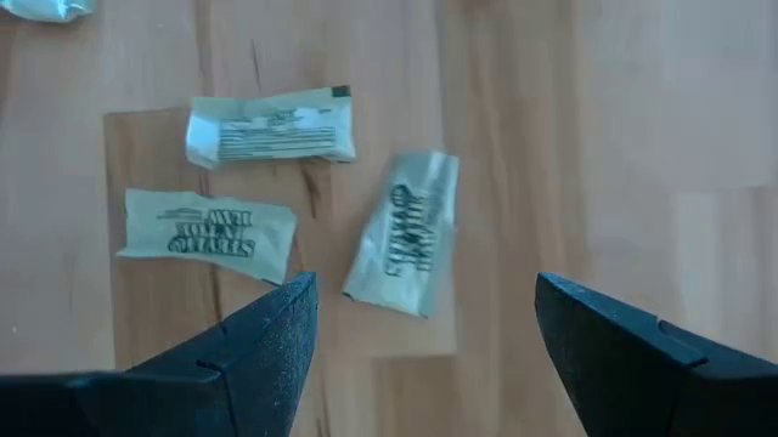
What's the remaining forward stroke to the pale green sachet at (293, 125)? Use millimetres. 53 mm
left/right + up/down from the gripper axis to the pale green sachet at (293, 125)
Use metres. left by 0.048 m / up by 0.037 m
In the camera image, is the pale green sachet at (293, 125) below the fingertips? no
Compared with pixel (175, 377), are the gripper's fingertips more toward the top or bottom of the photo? top
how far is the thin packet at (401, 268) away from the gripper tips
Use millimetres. 39 mm
